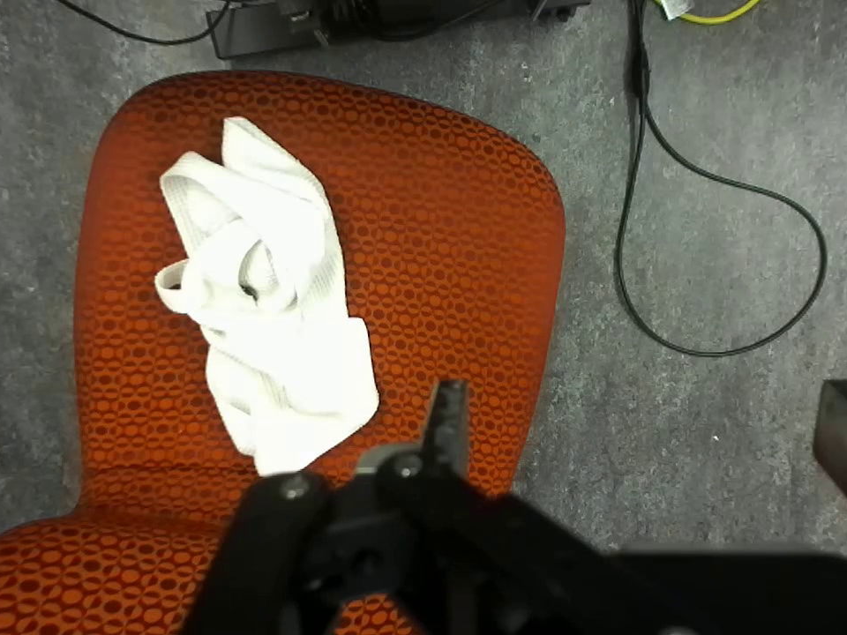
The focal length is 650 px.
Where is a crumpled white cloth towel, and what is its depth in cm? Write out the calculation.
Position in the image: (309, 361)
Edge pixels: (197, 154), (341, 441)
Apparent span = √((341 − 197)² + (441 − 154)²) = 321 px
Physical span ≈ 32.5 cm
Depth = focal length × physical span ÷ apparent span = 650 × 32.5 ÷ 321 = 65.8 cm
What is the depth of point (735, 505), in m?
1.389
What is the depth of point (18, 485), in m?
1.189
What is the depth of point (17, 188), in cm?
108.9
